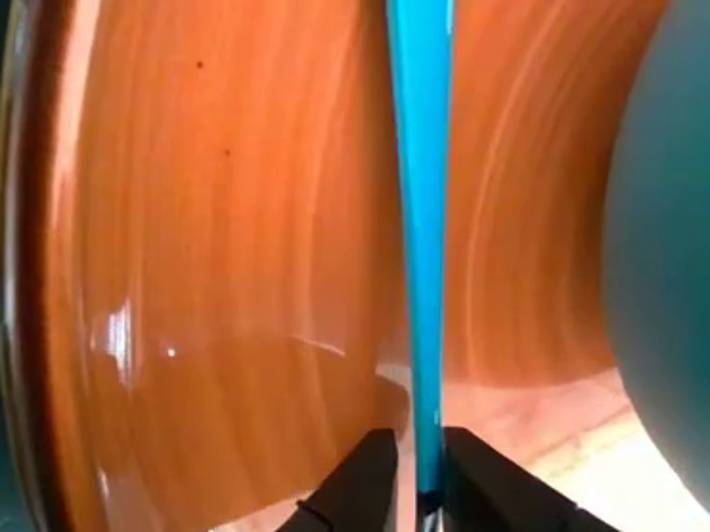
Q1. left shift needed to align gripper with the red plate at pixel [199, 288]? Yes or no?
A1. yes

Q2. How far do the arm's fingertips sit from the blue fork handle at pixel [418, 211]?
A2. 4 centimeters

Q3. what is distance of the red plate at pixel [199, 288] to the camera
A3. 8 centimeters

